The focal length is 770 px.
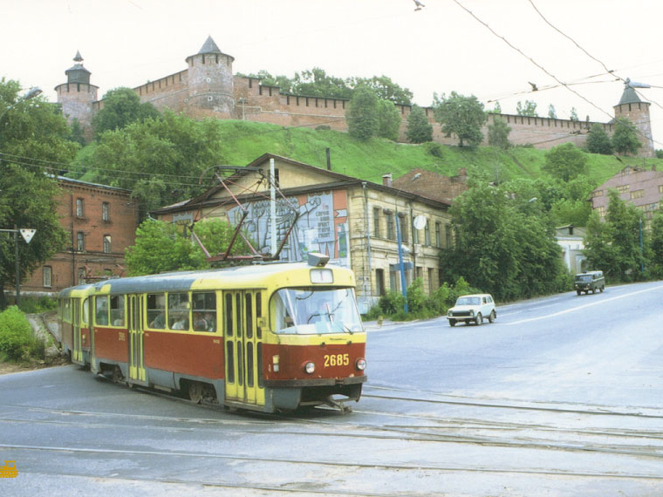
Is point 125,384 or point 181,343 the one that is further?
point 125,384

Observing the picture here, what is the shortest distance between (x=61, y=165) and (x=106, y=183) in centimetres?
1832

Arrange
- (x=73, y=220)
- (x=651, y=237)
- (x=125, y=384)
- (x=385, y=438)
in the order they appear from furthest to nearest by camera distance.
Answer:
(x=651, y=237)
(x=73, y=220)
(x=125, y=384)
(x=385, y=438)

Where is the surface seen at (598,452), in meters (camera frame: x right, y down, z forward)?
(2.99, 2.29, 8.70)

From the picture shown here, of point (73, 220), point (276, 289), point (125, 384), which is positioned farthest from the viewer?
point (73, 220)

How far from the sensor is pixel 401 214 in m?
52.0

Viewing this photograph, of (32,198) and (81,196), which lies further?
(81,196)

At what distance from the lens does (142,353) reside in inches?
632

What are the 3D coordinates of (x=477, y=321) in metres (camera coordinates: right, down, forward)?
(6.72, 3.35, 35.62)

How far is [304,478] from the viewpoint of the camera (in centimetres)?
766

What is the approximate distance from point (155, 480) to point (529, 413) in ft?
21.7

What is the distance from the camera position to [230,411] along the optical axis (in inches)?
513

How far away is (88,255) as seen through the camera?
202ft

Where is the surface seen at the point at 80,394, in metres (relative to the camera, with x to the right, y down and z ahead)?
(-5.45, 3.18, 16.65)

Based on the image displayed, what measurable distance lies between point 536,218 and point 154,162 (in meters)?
32.3

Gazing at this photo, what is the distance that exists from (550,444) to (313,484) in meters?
3.39

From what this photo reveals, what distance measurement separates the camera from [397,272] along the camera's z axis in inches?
1986

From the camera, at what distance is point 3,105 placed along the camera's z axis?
4838 cm

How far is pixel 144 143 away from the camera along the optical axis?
68.7 metres

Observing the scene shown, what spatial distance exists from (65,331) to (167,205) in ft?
140

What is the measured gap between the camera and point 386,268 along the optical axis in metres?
49.3

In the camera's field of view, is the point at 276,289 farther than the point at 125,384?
No

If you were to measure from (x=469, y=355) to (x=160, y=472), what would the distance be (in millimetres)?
15327
